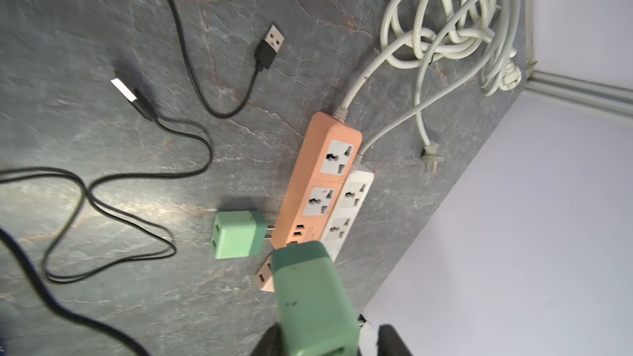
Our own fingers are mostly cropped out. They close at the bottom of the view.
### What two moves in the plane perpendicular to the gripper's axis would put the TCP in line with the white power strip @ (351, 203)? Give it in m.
Right: 0.034 m, down: 0.044 m.

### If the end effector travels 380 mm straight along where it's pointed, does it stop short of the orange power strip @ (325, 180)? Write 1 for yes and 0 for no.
0

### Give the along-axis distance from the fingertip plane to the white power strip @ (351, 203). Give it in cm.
20.6 cm.

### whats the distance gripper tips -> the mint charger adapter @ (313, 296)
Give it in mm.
27 mm.

